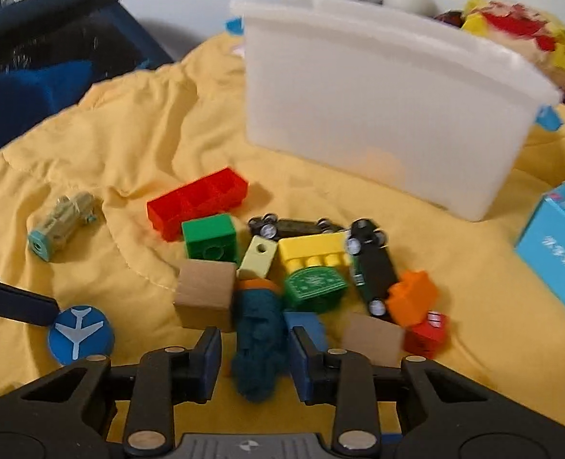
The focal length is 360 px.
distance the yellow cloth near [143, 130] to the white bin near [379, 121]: 215mm.
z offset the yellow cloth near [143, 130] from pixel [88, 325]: 151mm.
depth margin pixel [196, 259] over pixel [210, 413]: 35mm.
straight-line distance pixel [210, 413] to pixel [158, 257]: 105mm.
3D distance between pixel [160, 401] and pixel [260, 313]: 106mm.
